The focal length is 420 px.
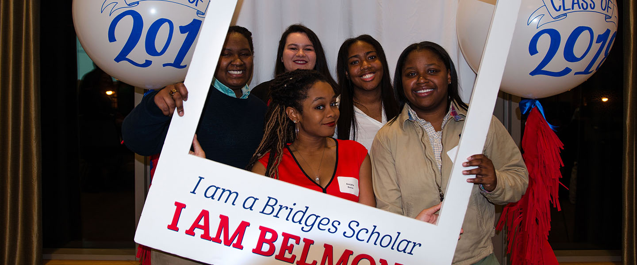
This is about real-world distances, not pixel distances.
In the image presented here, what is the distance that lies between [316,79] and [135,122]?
0.61m

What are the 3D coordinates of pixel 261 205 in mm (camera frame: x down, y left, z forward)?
(175, 136, 1003)

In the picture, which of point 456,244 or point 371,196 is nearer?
point 456,244

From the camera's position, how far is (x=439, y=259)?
3.38ft

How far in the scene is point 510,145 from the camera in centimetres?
140

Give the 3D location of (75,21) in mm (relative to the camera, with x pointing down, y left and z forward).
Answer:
(-398, 870, 1497)

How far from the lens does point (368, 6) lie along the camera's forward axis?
7.15 feet

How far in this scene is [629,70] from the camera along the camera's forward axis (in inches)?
93.0

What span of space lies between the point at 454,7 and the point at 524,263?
127 cm

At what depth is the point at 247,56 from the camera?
60.6 inches

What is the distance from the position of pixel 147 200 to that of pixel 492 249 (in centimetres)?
111

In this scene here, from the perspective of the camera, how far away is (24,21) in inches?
92.2

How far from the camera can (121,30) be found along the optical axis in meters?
1.37

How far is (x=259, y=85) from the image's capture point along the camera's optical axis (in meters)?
1.97

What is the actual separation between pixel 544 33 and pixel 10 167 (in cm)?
272

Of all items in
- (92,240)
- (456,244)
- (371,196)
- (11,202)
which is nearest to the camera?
(456,244)

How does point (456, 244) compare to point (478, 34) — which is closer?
point (456, 244)

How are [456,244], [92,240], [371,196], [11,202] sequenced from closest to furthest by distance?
[456,244], [371,196], [11,202], [92,240]

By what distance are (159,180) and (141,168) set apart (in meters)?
1.71

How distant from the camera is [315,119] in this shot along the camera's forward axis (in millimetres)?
1409

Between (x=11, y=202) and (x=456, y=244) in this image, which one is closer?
(x=456, y=244)

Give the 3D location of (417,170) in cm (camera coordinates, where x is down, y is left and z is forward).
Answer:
(13, -32, 137)

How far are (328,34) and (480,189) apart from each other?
1.18 meters
